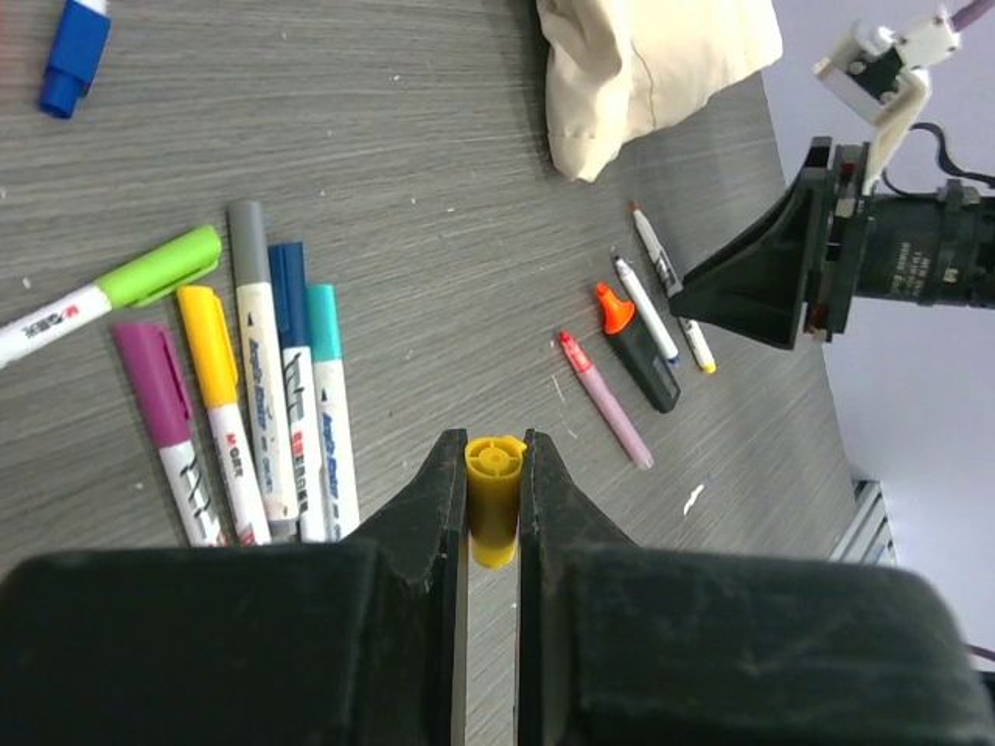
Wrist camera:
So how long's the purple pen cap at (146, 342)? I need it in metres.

0.041

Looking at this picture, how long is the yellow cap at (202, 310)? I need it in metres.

0.041

